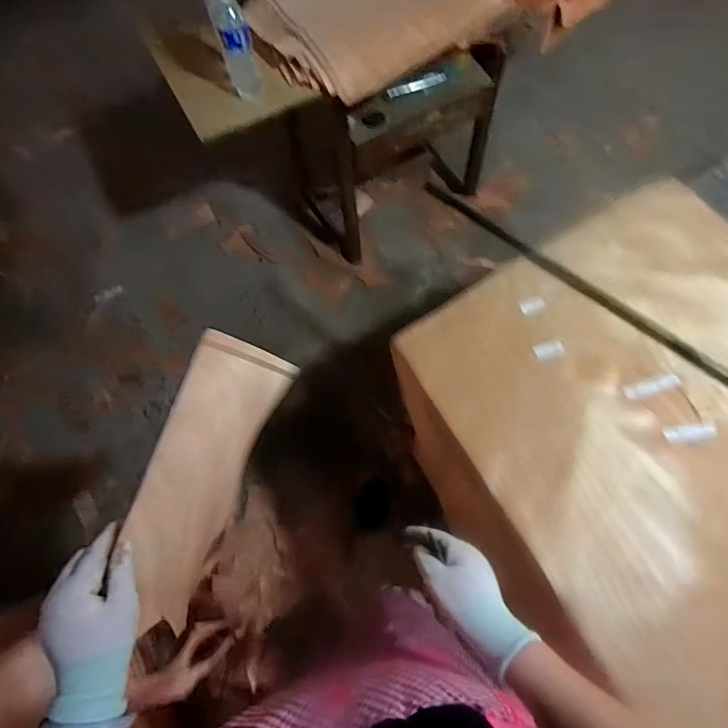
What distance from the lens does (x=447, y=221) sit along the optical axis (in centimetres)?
150.4

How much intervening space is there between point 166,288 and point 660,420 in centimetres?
175.8

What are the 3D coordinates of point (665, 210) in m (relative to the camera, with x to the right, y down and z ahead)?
(0.476, -0.242, 0.753)

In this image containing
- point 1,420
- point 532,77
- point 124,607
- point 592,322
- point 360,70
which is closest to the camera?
point 124,607

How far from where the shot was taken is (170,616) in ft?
1.77

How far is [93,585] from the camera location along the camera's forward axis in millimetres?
435

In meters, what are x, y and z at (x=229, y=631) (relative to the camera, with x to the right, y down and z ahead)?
(-0.287, 0.571, 1.017)

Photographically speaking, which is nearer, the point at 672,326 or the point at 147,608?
the point at 147,608

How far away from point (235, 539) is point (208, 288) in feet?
3.23

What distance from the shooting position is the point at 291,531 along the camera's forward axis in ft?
4.60

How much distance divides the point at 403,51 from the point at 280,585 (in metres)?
1.38

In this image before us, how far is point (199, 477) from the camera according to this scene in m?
0.52

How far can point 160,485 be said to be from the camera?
48.0 centimetres

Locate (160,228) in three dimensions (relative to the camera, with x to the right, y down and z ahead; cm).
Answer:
(-81.0, -53.9, 189.6)

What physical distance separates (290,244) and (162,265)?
0.52 meters

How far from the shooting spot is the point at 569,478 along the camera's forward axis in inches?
25.62

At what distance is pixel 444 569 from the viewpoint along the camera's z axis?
518mm

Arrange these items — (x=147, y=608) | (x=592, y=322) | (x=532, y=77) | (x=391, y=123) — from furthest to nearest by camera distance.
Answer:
(x=532, y=77), (x=391, y=123), (x=592, y=322), (x=147, y=608)

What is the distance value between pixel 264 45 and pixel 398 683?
1.22m

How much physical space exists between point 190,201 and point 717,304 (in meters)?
1.79

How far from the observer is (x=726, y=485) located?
618mm

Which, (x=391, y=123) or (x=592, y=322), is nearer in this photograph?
(x=592, y=322)

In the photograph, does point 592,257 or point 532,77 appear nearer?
point 592,257
